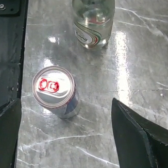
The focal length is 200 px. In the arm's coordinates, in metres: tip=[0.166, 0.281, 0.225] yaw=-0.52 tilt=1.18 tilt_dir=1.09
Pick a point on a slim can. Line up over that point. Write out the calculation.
Slim can: at (54, 91)
Going straight down, the gripper lands at: (82, 126)
Error right in the image ≈ -0.024 m
Error up in the image ≈ 0.030 m
Image right, in the arm's axes = (cos(yaw), sin(yaw)) = (cos(-0.52), sin(-0.52)) = (0.868, -0.497)
Image up, in the arm's axes = (-sin(yaw), cos(yaw)) = (0.497, 0.868)
Move = error right × image right + error up × image up = -0.024 × (0.868, -0.497) + 0.030 × (0.497, 0.868) = (-0.006, 0.038) m
Goal = tip + move = (0.166, 0.281) + (-0.006, 0.038) = (0.160, 0.319) m
Length of the move = √((-0.006)² + 0.038²) = 0.038 m
Lined up already (within 0.02 m)? 0.038 ≥ 0.02, so no
